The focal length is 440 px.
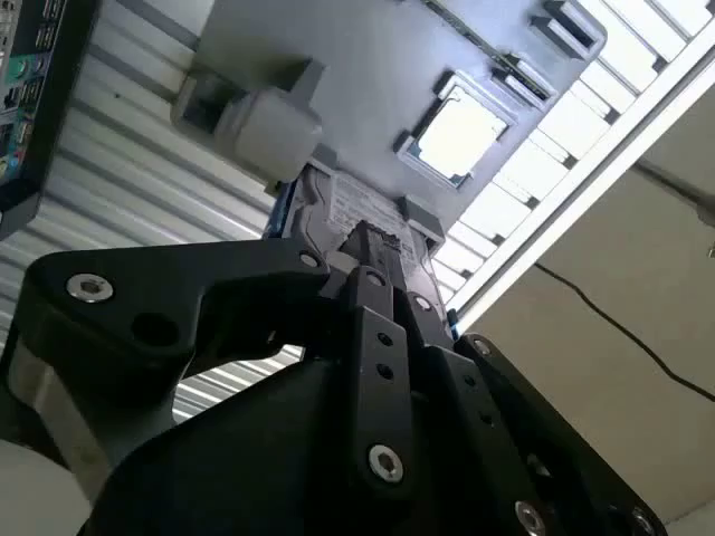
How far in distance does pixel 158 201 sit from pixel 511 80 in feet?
0.875

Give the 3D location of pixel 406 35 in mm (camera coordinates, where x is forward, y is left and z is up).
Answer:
(275, -30, 149)

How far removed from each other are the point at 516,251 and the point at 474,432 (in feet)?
1.066

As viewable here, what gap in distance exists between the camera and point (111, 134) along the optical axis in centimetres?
31.2

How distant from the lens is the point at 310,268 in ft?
0.341

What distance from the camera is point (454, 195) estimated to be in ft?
1.094

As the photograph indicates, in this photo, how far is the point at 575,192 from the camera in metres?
0.346

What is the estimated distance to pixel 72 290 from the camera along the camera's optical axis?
0.067 metres

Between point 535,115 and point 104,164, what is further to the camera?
point 104,164

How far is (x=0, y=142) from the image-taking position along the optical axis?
265mm

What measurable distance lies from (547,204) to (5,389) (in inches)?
13.95

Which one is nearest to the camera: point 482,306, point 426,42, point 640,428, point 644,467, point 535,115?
point 426,42

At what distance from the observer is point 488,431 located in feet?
0.254

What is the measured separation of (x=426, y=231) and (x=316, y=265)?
0.209m

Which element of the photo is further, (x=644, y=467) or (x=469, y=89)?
(x=644, y=467)

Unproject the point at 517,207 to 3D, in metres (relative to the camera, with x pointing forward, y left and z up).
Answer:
(0.349, -0.127, 0.052)

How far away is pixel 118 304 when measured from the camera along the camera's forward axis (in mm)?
70

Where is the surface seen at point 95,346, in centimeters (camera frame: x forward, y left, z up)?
(6.3, 3.8, -1.1)

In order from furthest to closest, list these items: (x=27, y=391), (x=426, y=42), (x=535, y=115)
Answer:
1. (x=535, y=115)
2. (x=426, y=42)
3. (x=27, y=391)

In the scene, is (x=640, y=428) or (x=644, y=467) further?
(x=644, y=467)

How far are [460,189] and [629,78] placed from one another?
0.134 meters

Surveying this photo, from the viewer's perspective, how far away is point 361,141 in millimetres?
311

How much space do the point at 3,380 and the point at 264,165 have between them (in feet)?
0.414
